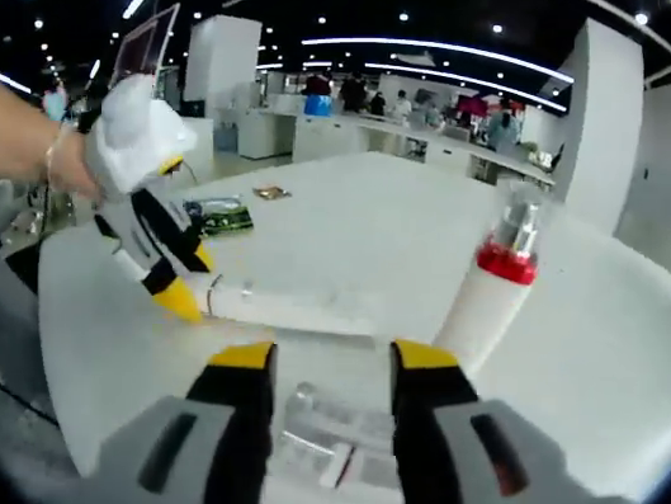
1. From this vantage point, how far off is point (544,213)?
about 3.9 inches
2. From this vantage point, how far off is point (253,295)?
about 8.6 inches
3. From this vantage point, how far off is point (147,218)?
about 7.9 inches
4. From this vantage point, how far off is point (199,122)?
about 63.3 inches
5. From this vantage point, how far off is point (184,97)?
about 141.1 inches
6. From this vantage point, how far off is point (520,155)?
about 106.7 inches
